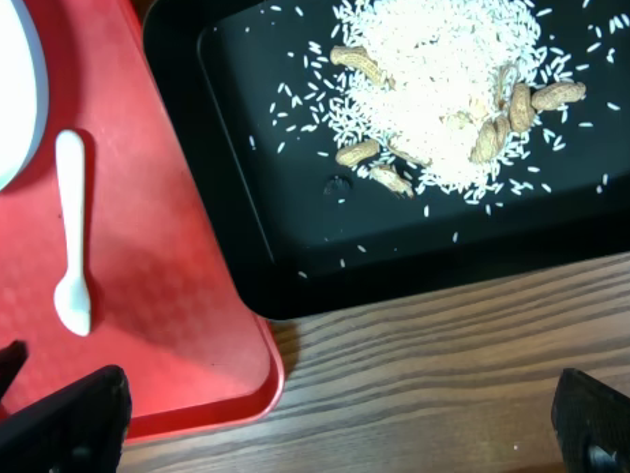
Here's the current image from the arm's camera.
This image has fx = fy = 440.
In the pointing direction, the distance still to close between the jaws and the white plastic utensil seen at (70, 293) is 0.20 metres.
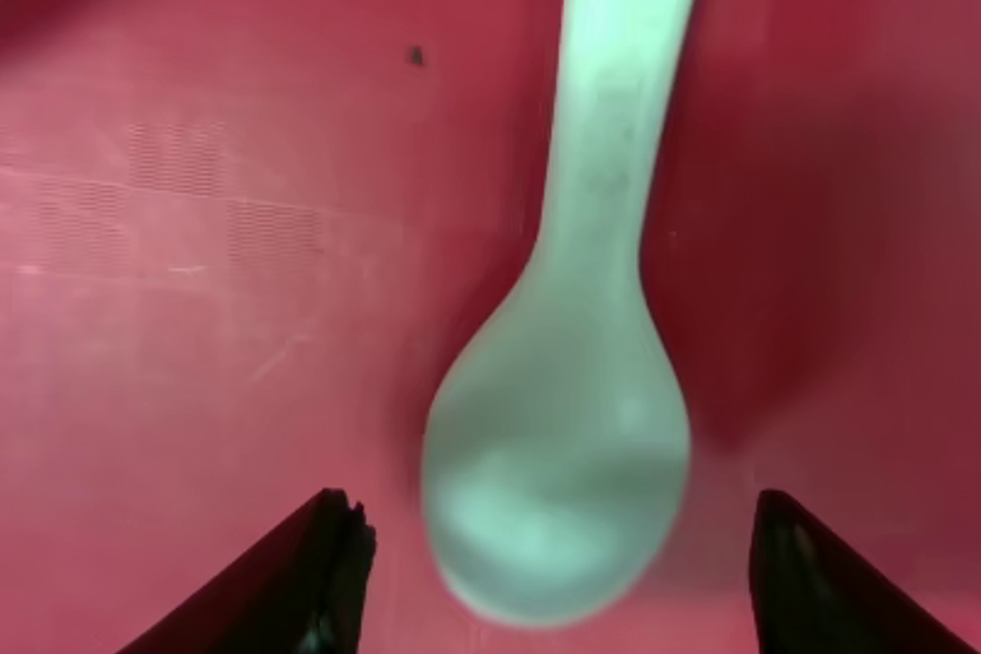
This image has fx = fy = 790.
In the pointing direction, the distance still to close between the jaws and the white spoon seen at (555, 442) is 0.01 metres.
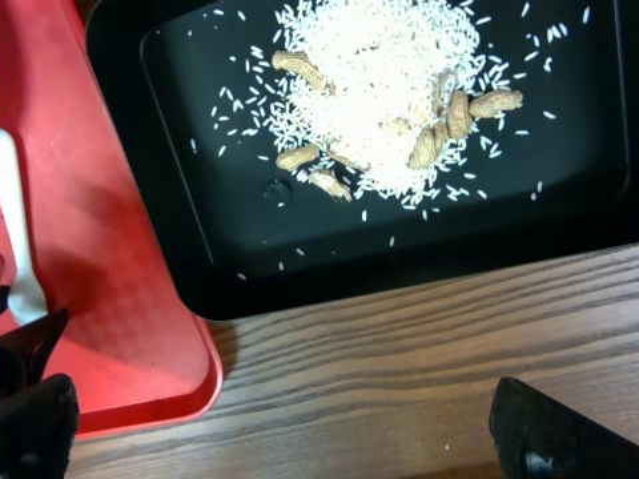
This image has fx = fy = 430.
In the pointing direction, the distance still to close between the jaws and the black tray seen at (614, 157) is 0.16 metres.
